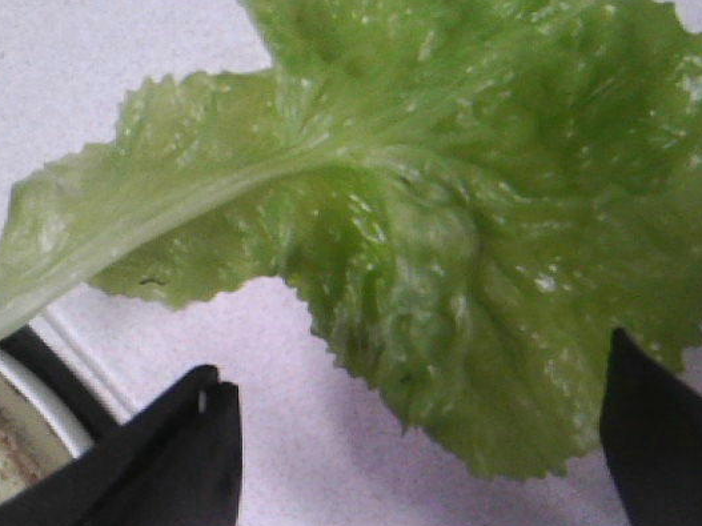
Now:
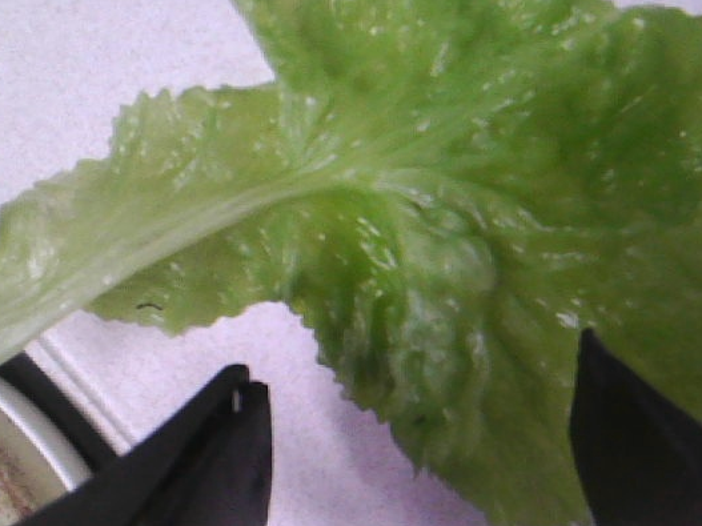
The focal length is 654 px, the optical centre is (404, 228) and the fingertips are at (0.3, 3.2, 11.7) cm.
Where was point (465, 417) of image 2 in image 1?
[448, 373]
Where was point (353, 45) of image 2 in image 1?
[346, 33]
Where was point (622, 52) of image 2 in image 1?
[595, 36]
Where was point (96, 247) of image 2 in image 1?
[104, 221]
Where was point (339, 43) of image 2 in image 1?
[332, 30]
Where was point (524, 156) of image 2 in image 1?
[504, 134]
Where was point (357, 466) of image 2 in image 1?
[348, 432]
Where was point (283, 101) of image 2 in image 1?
[280, 84]
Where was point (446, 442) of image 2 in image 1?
[431, 397]
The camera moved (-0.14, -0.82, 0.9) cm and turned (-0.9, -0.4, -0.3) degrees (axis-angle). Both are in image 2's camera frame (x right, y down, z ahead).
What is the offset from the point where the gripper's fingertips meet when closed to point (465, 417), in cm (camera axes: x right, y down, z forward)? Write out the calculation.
In image 1: (448, 373)
Lens distortion: small
With the camera's turn undone = (448, 373) rotated by (0.9, 0.4, 0.3) degrees = (452, 363)
Disparity in y = 363 - 417 = -54 px
Pixels from centre = 363 - 228 = 135 px
Depth = (focal length * move down - pixels from centre * move ahead) / disparity = (654 * (-0.82) - 135 * 0.9) / (-54) = (-536.28 - 121.5) / (-54) = -657.78 / (-54) = 12.2 cm
Right of the camera = (x - centre x) * depth / focal length = (465 - 404) * 12.2 / 654 = 1.1 cm
Down from the camera = (y - centre y) * depth / focal length = (417 - 228) * 12.2 / 654 = 3.5 cm
Offset = (right, down, depth) - fingertips = (1.1, 3.5, 12.2) - (0.3, 3.2, 11.7) = (0.8, 0.3, 0.5) cm
If I closed now, would that point be between the fingertips? yes
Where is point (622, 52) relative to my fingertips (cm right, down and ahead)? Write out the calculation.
In image 1: (595, 36)
Lens distortion: small
With the camera's turn undone = (595, 36) rotated by (0.9, 0.4, 0.3) degrees = (602, 25)
Disparity in y = 25 - 52 = -27 px
Pixels from centre = 25 - 228 = -203 px
Depth = (focal length * move down - pixels from centre * move ahead) / disparity = (654 * (-0.82) - (-203) * 0.9) / (-27) = (-536.28 - (-182.7)) / (-27) = -353.58 / (-27) = 13.1 cm
Right of the camera = (x - centre x) * depth / focal length = (622 - 404) * 13.1 / 654 = 4.4 cm
Down from the camera = (y - centre y) * depth / focal length = (52 - 228) * 13.1 / 654 = -3.5 cm
Offset = (right, down, depth) - fingertips = (4.4, -3.5, 13.1) - (0.3, 3.2, 11.7) = (4.1, -6.7, 1.4) cm
If I closed now, would that point be between the fingertips? no
